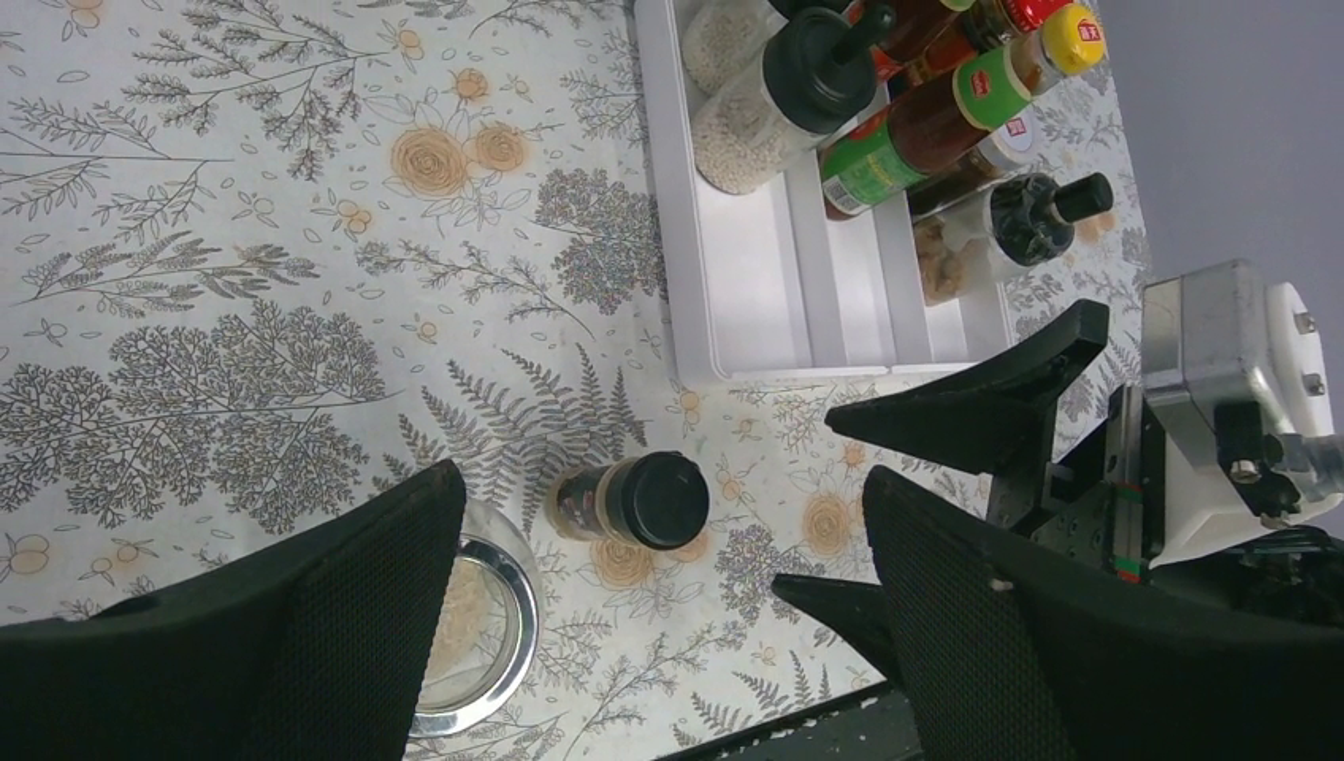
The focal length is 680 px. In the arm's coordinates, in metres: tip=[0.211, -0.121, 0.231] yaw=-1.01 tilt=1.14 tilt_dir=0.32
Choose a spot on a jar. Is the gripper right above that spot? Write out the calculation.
Jar: pixel (636, 500)
Spot straight below the gripper: (464, 505)
Gap right in the picture ≈ 0.049 m
Gap up in the picture ≈ 0.000 m
Picture right, in the arm's axes = (cos(yaw), sin(yaw)) = (cos(-1.01), sin(-1.01)) = (0.532, -0.847)
Picture up, in the arm's axes = (-sin(yaw), cos(yaw)) = (0.847, 0.532)
Move = gap right × picture right + gap up × picture up = 0.049 × (0.532, -0.847) + 0.000 × (0.847, 0.532) = (0.026, -0.042) m
Goal = tip + move = (0.211, -0.121) + (0.026, -0.042) = (0.237, -0.163) m
Length of the move = √(0.026² + (-0.042)²) = 0.049 m
Lined up (within 0.02 m)? 0.049 ≥ 0.02, so no
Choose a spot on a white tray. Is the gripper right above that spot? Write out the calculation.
White tray: pixel (796, 297)
Spot straight below the gripper: (464, 505)
Gap right in the picture ≈ 0.211 m
Gap up in the picture ≈ 0.146 m
Picture right, in the arm's axes = (cos(yaw), sin(yaw)) = (cos(-1.01), sin(-1.01)) = (0.532, -0.847)
Picture up, in the arm's axes = (-sin(yaw), cos(yaw)) = (0.847, 0.532)
Move = gap right × picture right + gap up × picture up = 0.211 × (0.532, -0.847) + 0.146 × (0.847, 0.532) = (0.236, -0.101) m
Goal = tip + move = (0.211, -0.121) + (0.236, -0.101) = (0.447, -0.222) m
Length of the move = √(0.236² + (-0.101)²) = 0.257 m
Lined up (within 0.02 m)? 0.257 ≥ 0.02, so no
